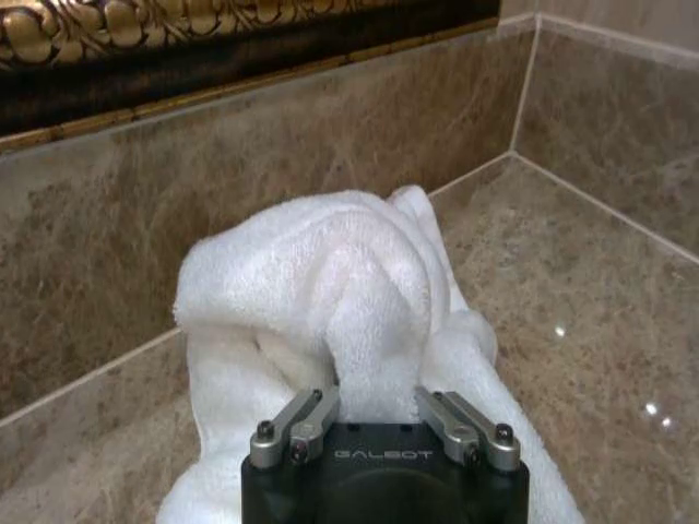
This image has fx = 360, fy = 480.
**Question:** Please report the distance between the lens and point (580, 49). A rough figure will do. Don't use digits.
**Answer:** thirty-five centimetres

**Question:** How far away does point (518, 36) sit from the point where this was shot? A rough figure will do. Don't use digits.
**Answer:** thirty-six centimetres

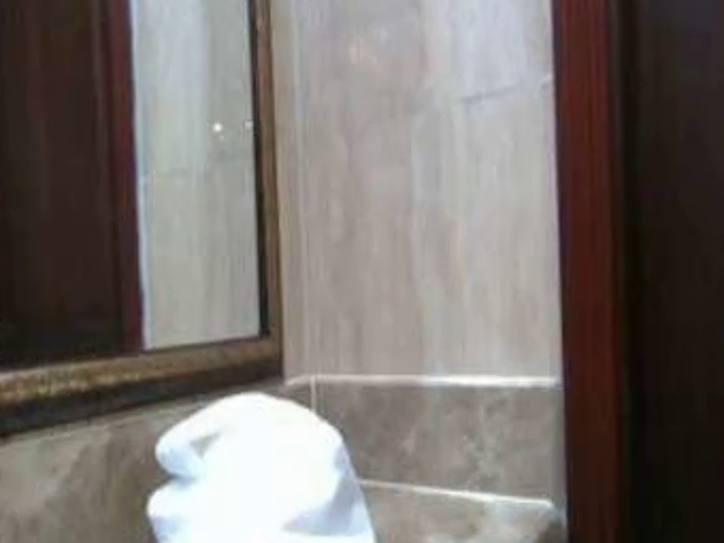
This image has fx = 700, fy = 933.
**Question:** Please report the distance between the lens and point (35, 405). A rough figure will do. Don't use digits.
**Answer:** sixty-two centimetres

**Question:** How far away does the towel at (265, 507) sit from the point where this was shot? A rough figure will do. Don't use digits.
**Answer:** sixty-six centimetres

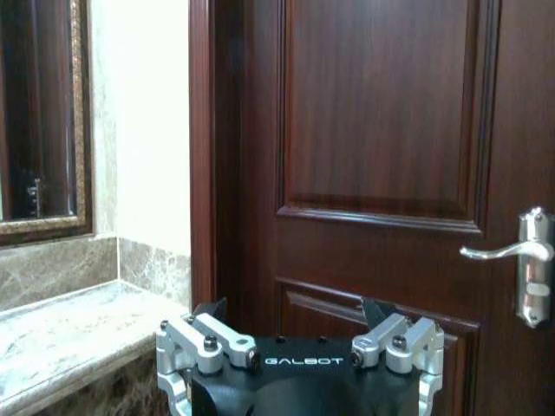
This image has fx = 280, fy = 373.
**Question:** Please report the distance between the lens and point (182, 119). A rough figure will do. Don't use digits.
**Answer:** seventy-six centimetres

**Question:** How far away does the silver lever handle at (534, 250) sit from the point where this was shot? A rough figure will do. Don't use digits.
**Answer:** forty-three centimetres

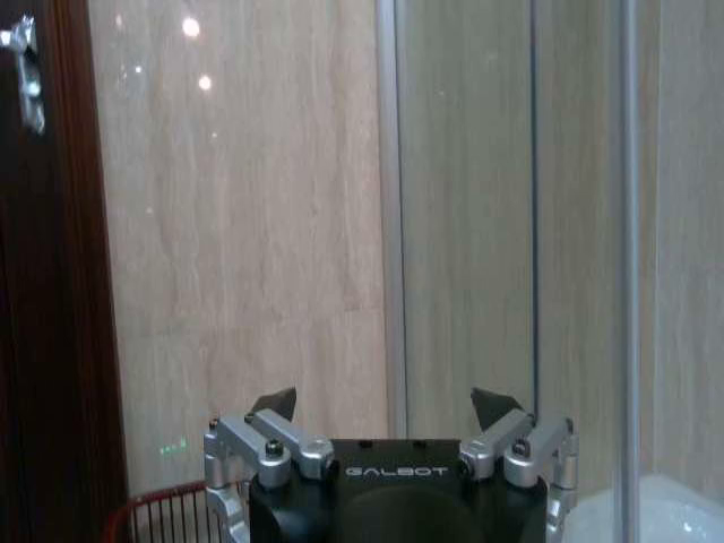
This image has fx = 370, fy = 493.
**Question:** Please report the distance between the lens and point (657, 138). A rough figure will do. Don't use digits.
**Answer:** one hundred three centimetres

**Question:** How far away does point (19, 464) sit from the point where this was shot? A rough figure will do. Don't use digits.
**Answer:** sixty-eight centimetres

